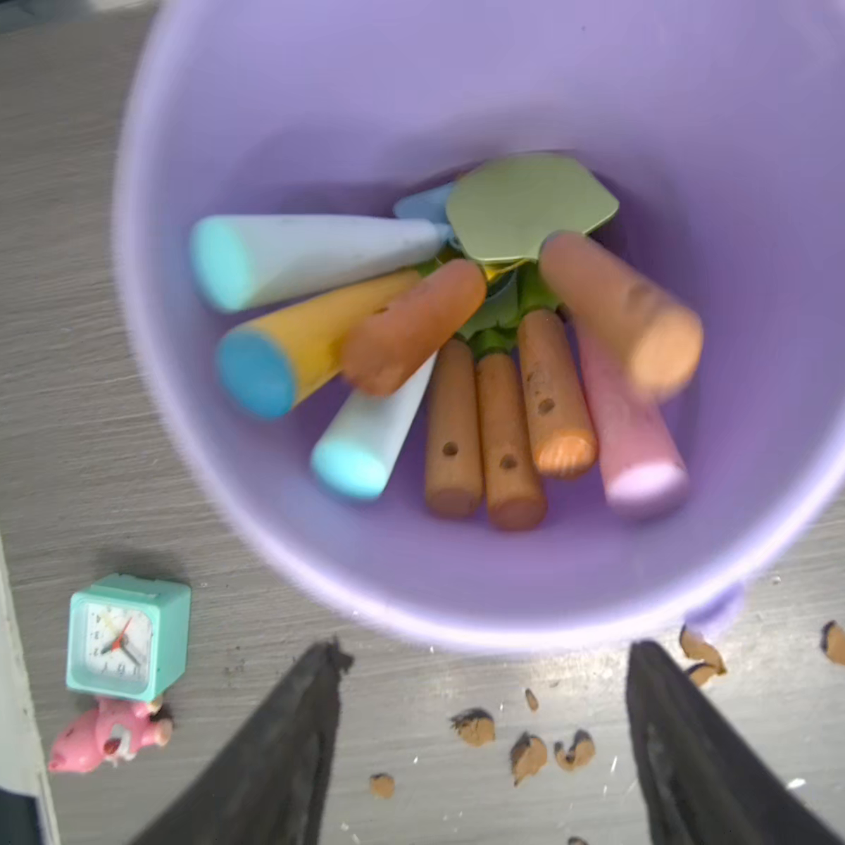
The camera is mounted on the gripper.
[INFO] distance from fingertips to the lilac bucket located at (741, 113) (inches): 6.8
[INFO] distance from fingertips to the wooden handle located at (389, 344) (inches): 3.3
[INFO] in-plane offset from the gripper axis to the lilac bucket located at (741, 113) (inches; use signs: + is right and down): [3.3, -3.9]
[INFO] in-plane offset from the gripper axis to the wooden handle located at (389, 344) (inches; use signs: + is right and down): [-1.0, -1.6]
